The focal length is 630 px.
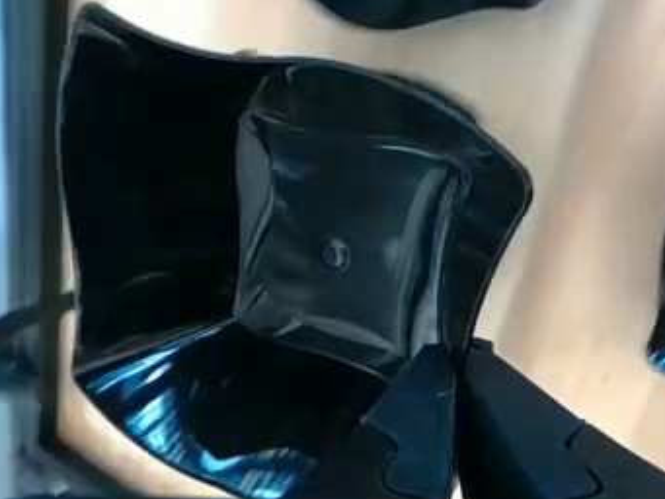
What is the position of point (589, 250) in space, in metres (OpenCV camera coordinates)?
(0.097, 0.000, 0.232)

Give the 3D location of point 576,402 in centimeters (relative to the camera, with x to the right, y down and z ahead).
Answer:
(9.8, 6.2, 24.6)

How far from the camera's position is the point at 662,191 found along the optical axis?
0.710ft

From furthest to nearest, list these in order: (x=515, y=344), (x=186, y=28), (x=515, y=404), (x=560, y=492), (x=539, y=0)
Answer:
(x=186, y=28) → (x=515, y=344) → (x=539, y=0) → (x=515, y=404) → (x=560, y=492)

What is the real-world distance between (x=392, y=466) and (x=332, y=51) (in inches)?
9.22

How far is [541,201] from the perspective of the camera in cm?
23.8

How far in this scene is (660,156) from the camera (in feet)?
0.703

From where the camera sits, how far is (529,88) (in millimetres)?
232

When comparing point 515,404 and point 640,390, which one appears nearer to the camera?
point 515,404

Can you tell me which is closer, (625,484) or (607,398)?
(625,484)

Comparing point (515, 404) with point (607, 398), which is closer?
point (515, 404)

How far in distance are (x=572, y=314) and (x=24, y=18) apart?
321 millimetres

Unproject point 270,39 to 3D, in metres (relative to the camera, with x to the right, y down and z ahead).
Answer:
(-0.027, -0.093, 0.285)

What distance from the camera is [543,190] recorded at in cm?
23.7

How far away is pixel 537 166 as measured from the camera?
236 millimetres

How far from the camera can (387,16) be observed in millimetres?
235

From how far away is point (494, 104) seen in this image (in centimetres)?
24.0

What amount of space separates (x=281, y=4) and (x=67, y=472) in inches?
13.11

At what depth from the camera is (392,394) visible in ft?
0.266

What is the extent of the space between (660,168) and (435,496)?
0.645 ft

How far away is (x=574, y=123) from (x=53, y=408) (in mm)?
377

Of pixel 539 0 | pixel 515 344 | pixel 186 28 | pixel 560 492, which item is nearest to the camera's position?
pixel 560 492
